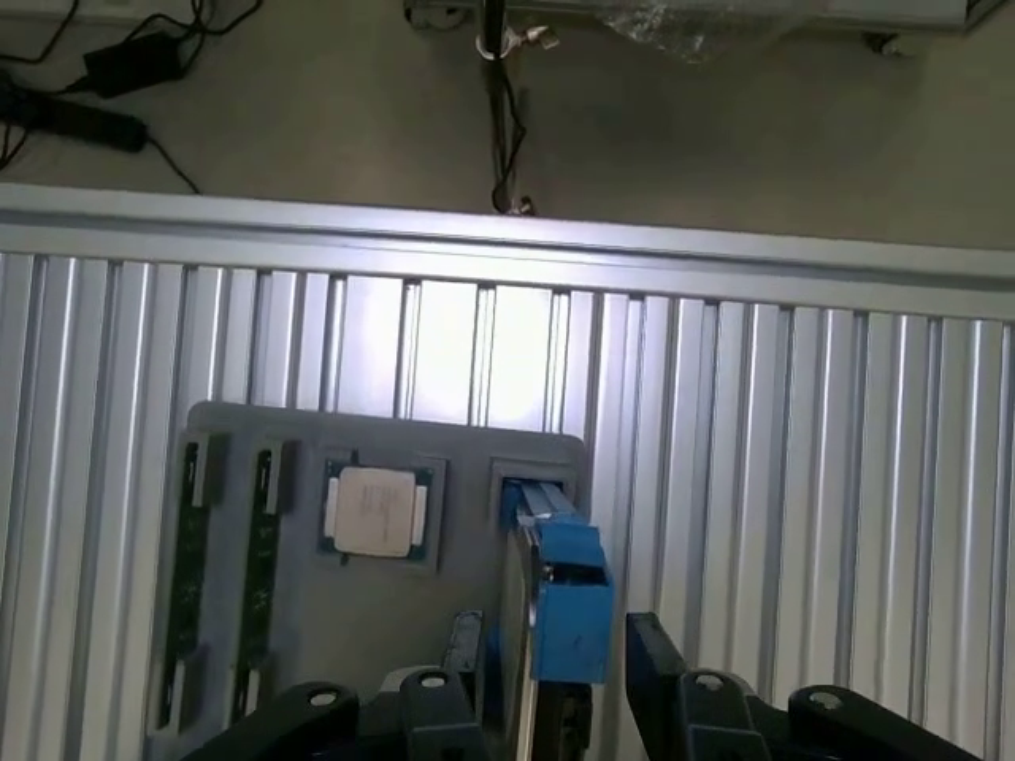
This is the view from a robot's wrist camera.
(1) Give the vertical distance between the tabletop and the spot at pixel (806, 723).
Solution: About 23.5 cm.
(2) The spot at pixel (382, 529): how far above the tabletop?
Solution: About 2.2 cm.
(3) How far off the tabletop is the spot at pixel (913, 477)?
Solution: About 0.0 cm.
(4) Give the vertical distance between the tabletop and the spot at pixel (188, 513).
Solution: About 3.0 cm.
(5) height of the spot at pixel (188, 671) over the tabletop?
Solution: About 2.8 cm.
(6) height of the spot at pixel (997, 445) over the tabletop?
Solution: About 0.0 cm.
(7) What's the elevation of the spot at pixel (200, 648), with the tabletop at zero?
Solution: About 1.5 cm.
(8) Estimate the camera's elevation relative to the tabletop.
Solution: About 32.8 cm.
